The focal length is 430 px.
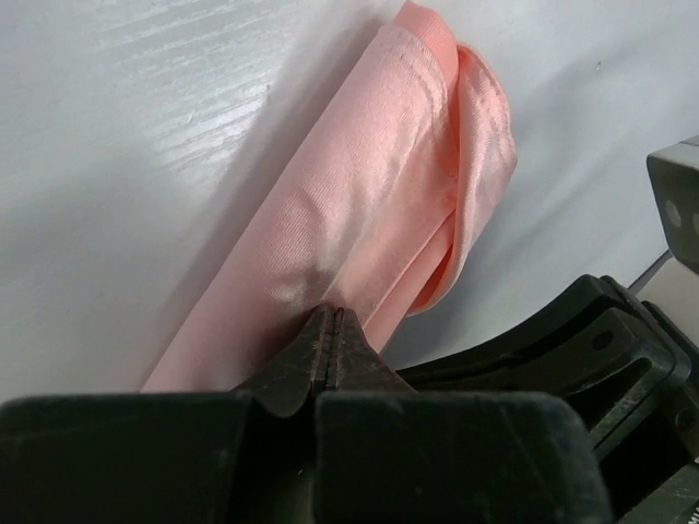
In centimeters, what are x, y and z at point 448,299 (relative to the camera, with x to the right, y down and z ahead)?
(4.6, 1.5, 20.8)

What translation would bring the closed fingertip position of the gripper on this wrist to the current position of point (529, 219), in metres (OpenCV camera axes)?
(0.097, -0.041, 0.071)

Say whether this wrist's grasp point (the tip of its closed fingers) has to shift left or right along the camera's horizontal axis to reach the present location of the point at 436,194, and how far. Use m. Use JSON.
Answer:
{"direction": "right", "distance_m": 0.034}

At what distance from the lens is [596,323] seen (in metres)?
0.129

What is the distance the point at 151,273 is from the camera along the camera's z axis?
0.362 ft

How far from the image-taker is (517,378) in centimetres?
13.7

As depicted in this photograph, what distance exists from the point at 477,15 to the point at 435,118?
3.9cm

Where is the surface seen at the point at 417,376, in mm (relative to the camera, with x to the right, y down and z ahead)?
(24, 40, 159)

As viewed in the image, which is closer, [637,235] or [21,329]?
[21,329]

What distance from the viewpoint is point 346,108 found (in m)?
0.117

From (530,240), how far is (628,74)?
0.095m

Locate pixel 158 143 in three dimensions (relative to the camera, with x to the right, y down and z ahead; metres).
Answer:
(-0.044, -0.029, 0.097)

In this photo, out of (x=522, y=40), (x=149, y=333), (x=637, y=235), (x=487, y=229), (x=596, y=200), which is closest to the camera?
(x=149, y=333)

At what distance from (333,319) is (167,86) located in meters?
0.075

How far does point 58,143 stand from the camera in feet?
0.281

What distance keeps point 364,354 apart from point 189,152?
64 millimetres

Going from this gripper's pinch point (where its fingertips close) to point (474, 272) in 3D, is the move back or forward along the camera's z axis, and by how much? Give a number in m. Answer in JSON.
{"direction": "forward", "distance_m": 0.061}

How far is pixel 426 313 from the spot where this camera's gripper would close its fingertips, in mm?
66

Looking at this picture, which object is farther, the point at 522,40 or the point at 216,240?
the point at 522,40

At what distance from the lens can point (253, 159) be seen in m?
0.113

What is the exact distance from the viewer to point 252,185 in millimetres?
116

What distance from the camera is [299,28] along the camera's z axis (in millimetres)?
104

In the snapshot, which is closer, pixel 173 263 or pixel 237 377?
pixel 173 263

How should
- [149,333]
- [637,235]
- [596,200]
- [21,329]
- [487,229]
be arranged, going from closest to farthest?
[21,329] < [149,333] < [487,229] < [596,200] < [637,235]

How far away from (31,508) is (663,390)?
0.139 metres

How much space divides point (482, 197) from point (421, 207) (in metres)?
0.021

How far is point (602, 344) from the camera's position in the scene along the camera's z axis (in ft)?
0.401
